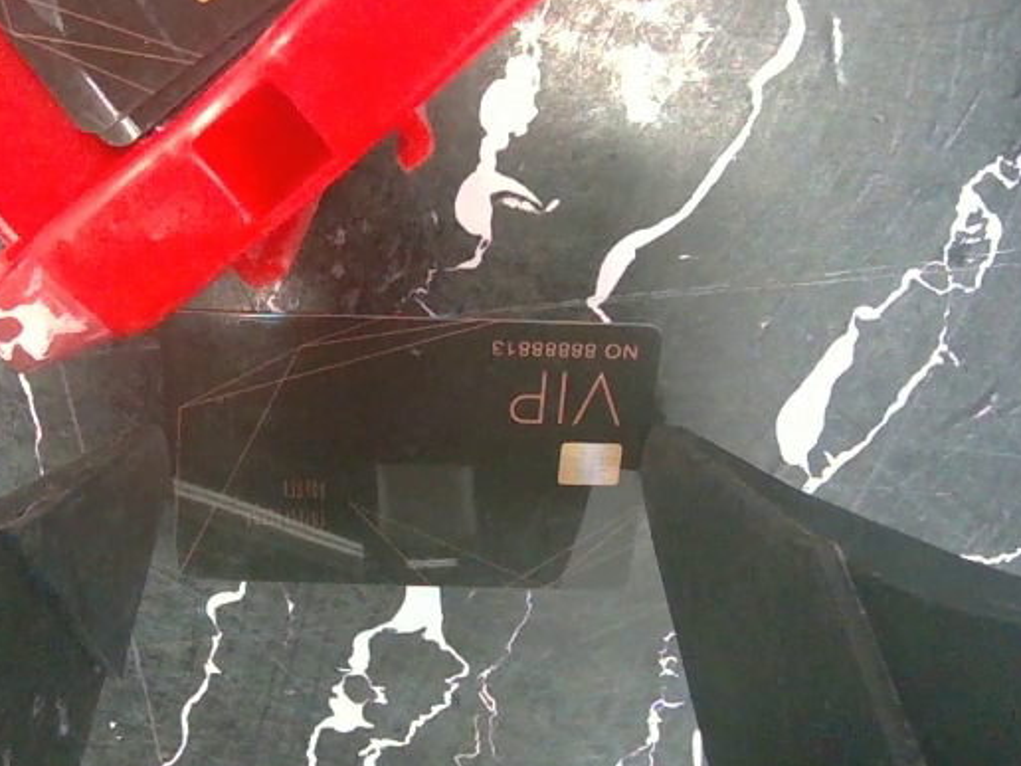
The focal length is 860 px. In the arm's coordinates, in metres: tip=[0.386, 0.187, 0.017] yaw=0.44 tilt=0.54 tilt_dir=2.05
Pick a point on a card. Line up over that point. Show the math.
Card: at (410, 448)
Spot straight below the gripper: (404, 438)
Error right in the picture ≈ 0.001 m
Error up in the picture ≈ -0.002 m
Picture right, in the arm's axes = (cos(yaw), sin(yaw)) = (cos(0.44), sin(0.44)) = (0.905, 0.426)
Picture up, in the arm's axes = (-sin(yaw), cos(yaw)) = (-0.426, 0.905)
Move = error right × picture right + error up × picture up = 0.001 × (0.905, 0.426) + (-0.002) × (-0.426, 0.905) = (0.002, -0.001) m
Goal = tip + move = (0.386, 0.187) + (0.002, -0.001) = (0.388, 0.186) m
Distance to move = √(0.002² + (-0.001)²) = 0.002 m
Lined up before the move (within 0.02 m)? 0.002 < 0.02, so yes
